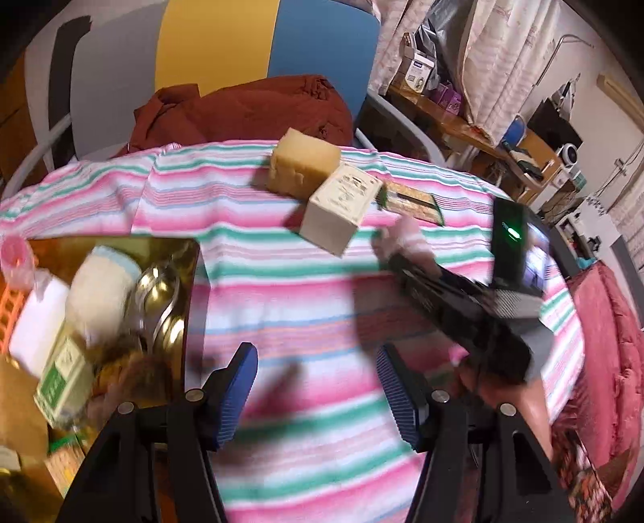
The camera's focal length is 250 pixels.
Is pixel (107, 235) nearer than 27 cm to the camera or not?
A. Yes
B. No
A
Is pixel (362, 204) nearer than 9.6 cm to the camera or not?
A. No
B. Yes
A
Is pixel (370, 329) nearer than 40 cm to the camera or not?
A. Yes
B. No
A
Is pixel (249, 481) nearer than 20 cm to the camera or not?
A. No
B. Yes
B
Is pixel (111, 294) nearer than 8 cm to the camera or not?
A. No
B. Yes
A
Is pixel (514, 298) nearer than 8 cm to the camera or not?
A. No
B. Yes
A
